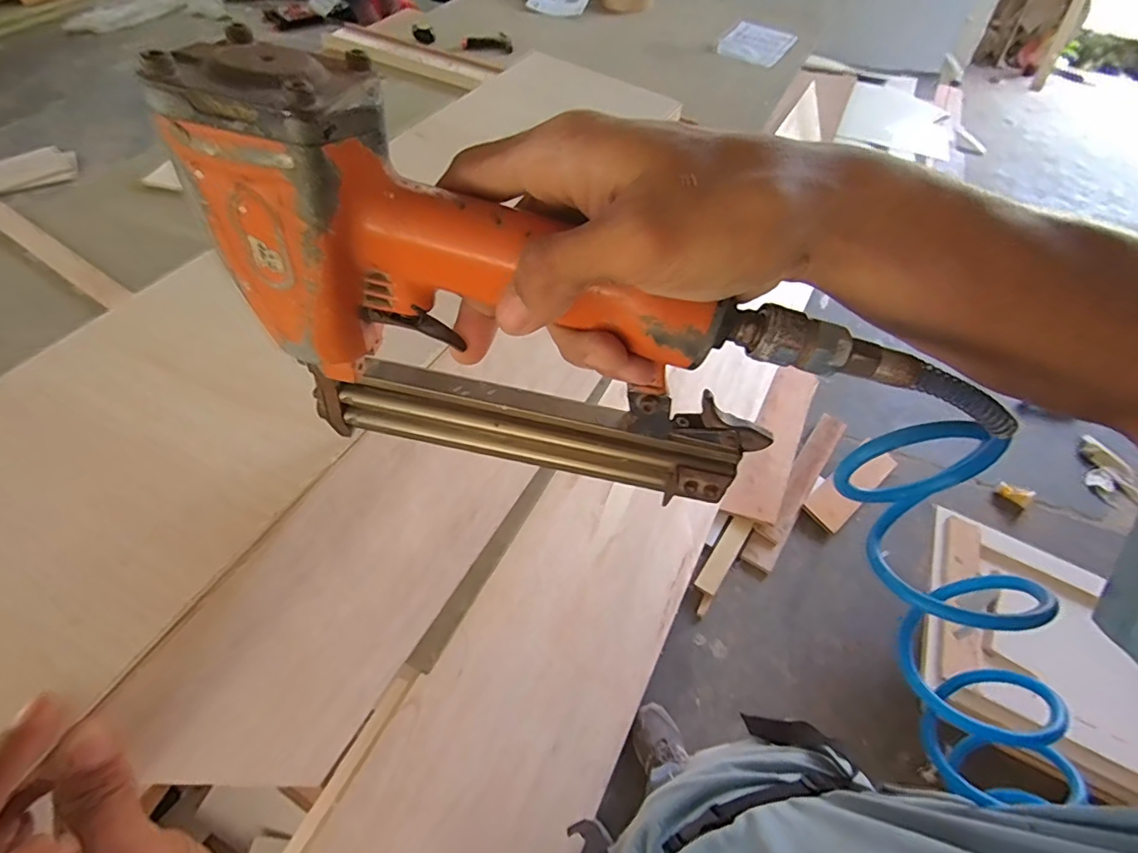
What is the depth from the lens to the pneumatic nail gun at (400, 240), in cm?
22.2
